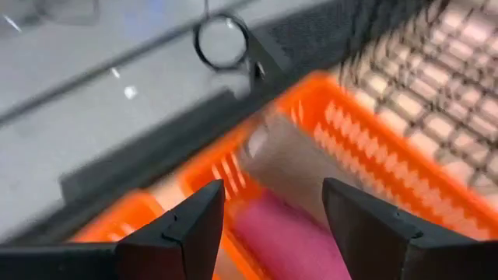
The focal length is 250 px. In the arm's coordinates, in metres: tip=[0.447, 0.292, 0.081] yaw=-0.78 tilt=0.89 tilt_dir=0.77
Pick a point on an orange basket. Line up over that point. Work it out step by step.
Orange basket: pixel (390, 166)
Spot straight below the gripper: (267, 209)
Offset right in the picture ≈ 0.080 m
Offset up in the picture ≈ 0.030 m
Picture right, in the arm's axes = (cos(yaw), sin(yaw)) = (cos(-0.78), sin(-0.78)) = (0.711, -0.703)
Picture up, in the arm's axes = (-sin(yaw), cos(yaw)) = (0.703, 0.711)
Move = offset right · picture right + offset up · picture up = 0.080 · (0.711, -0.703) + 0.030 · (0.703, 0.711) = (0.078, -0.035) m
New position = tip + move = (0.447, 0.292) + (0.078, -0.035) = (0.525, 0.257) m
Length of the move = √(0.078² + (-0.035)²) = 0.085 m
Lined up before moving (within 0.02 m)? 0.085 ≥ 0.02, so no
